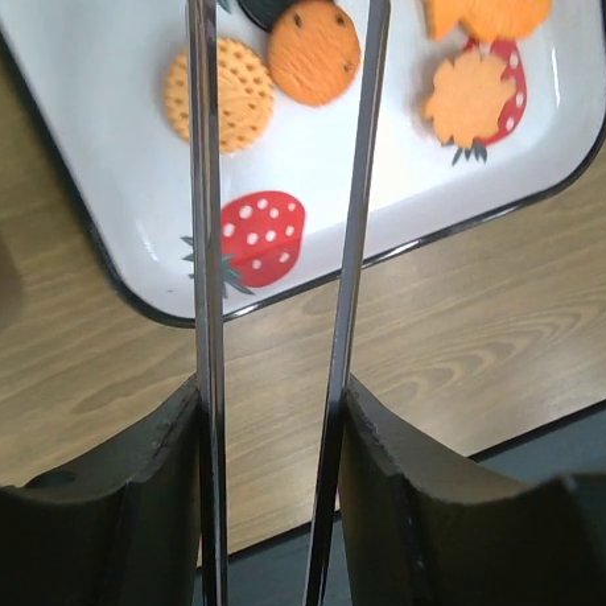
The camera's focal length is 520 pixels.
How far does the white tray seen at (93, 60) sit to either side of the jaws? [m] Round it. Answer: left by 0.08 m
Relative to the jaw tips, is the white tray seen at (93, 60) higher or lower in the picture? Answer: higher
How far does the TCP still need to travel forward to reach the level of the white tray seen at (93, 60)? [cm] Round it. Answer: approximately 14 cm
